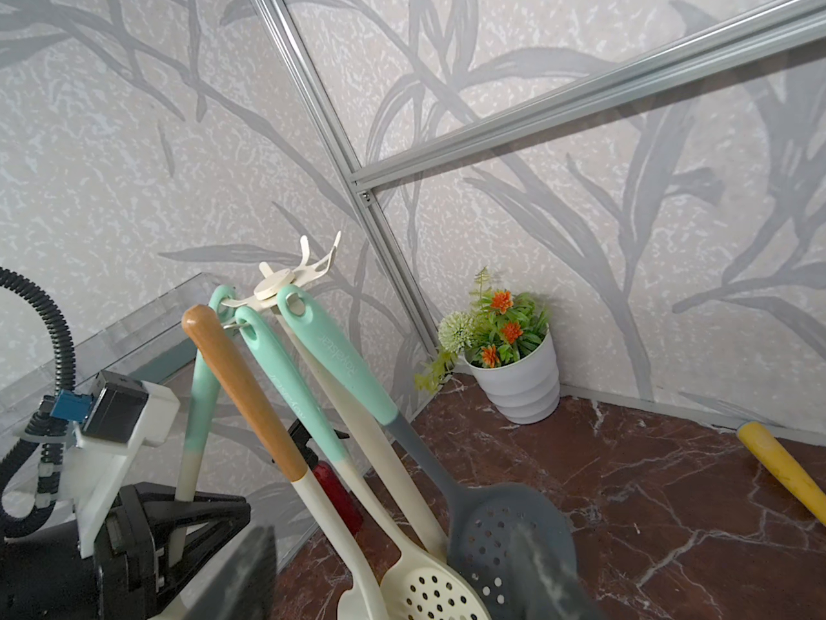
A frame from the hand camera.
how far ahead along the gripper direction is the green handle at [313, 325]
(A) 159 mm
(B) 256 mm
A
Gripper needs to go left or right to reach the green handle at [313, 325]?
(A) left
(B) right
A
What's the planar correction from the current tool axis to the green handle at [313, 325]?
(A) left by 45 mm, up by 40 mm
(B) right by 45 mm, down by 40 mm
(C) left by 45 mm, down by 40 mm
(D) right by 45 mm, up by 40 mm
C
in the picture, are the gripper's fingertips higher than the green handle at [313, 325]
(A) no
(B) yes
A
